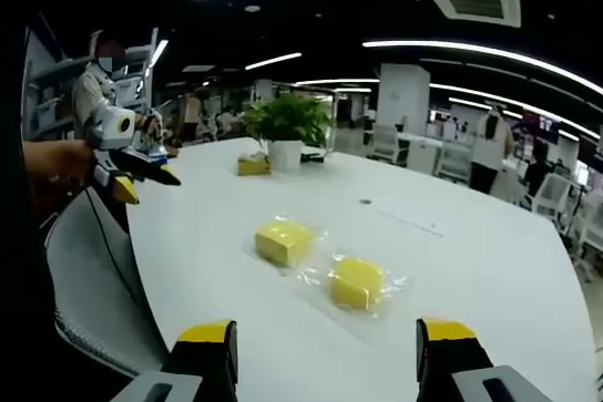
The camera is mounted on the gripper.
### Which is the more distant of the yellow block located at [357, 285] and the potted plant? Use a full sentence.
Of the two, the yellow block located at [357, 285] and the potted plant, the farther is the potted plant.

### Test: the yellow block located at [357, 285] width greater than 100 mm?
No

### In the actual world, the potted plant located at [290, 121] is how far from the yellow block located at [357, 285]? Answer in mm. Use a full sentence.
From the potted plant located at [290, 121] to the yellow block located at [357, 285] it is 728 mm.

